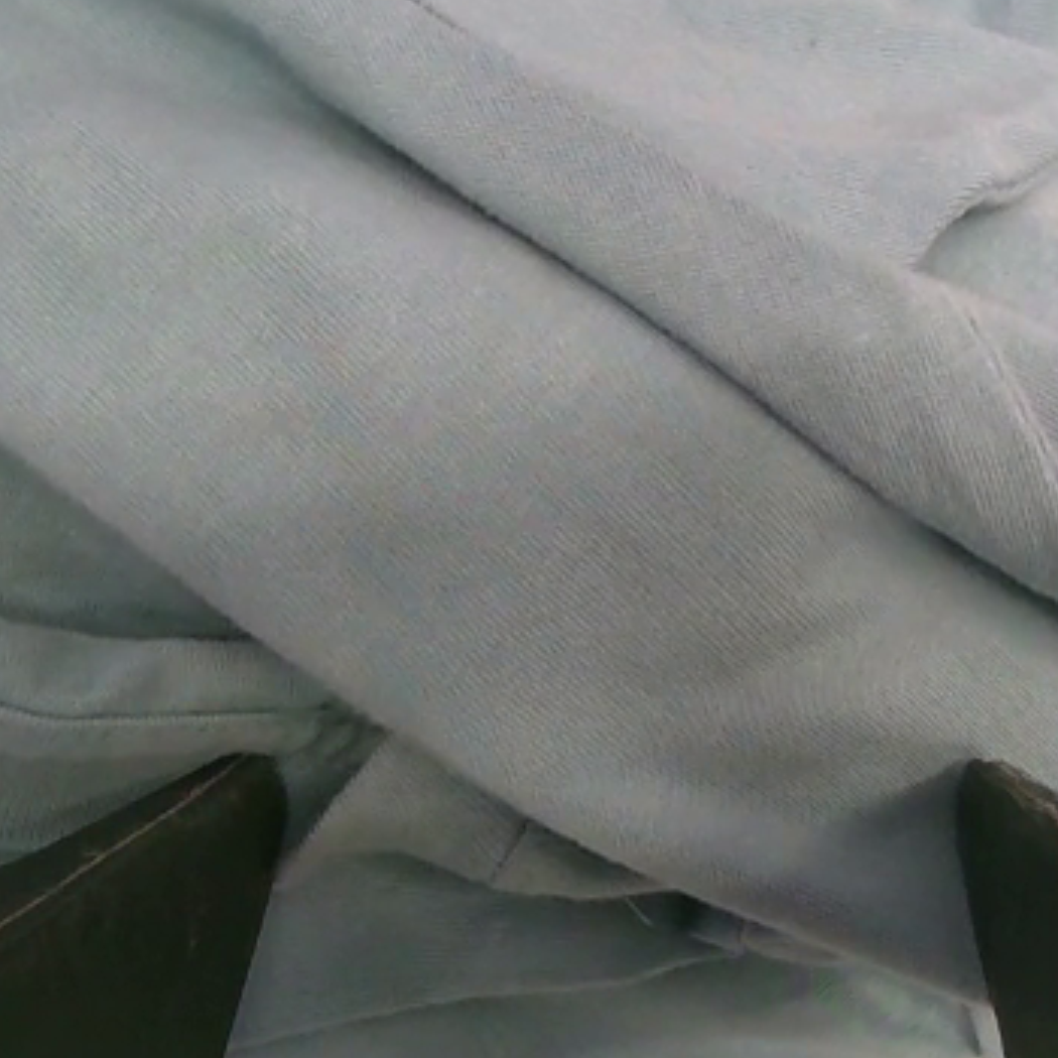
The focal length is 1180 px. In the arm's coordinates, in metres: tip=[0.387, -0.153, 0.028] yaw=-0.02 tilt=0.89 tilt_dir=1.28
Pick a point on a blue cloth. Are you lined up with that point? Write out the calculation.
Blue cloth: at (551, 352)
Where the gripper would land, going straight down: (616, 784)
Gap right in the image: about -0.012 m
Gap up in the image: about 0.051 m
Image right, in the arm's axes = (cos(yaw), sin(yaw)) = (cos(-0.02), sin(-0.02)) = (1.000, -0.020)
Image up, in the arm's axes = (-sin(yaw), cos(yaw)) = (0.020, 1.000)
Move = gap right * image right + gap up * image up = -0.012 * (1.000, -0.020) + 0.051 * (0.020, 1.000) = (-0.011, 0.051) m
Goal = tip + move = (0.387, -0.153) + (-0.011, 0.051) = (0.376, -0.102) m
Distance to move = sqrt((-0.011)^2 + 0.051^2) = 0.052 m
Lined up (within 0.02 m)? 0.052 >= 0.02, so no
